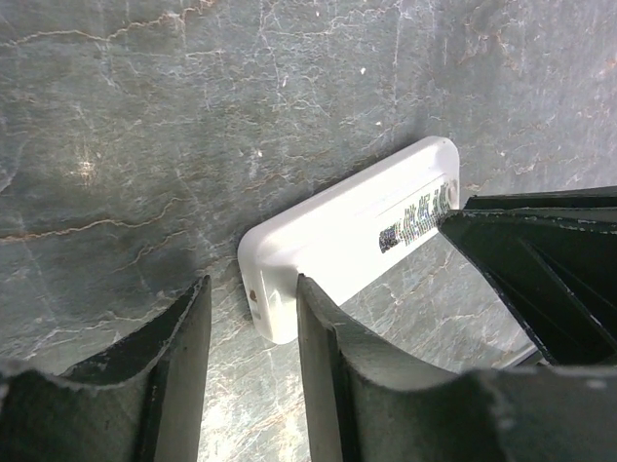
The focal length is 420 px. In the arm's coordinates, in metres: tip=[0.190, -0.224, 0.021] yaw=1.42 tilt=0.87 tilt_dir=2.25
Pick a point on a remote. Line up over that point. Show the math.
Remote: pixel (356, 234)
Spot straight below the gripper: (245, 285)
Offset right in the image: about 0.050 m
Offset up in the image: about 0.012 m
Image right, in the arm's axes = (cos(yaw), sin(yaw)) = (cos(1.42), sin(1.42)) = (0.150, 0.989)
Image up, in the arm's axes = (-sin(yaw), cos(yaw)) = (-0.989, 0.150)
Move = offset right * image right + offset up * image up = 0.050 * (0.150, 0.989) + 0.012 * (-0.989, 0.150) = (-0.004, 0.051) m
New position = tip + move = (0.190, -0.224) + (-0.004, 0.051) = (0.186, -0.173) m
Length of the move = sqrt((-0.004)^2 + 0.051^2) = 0.051 m
Lined up before moving (within 0.02 m)? 0.051 >= 0.02, so no
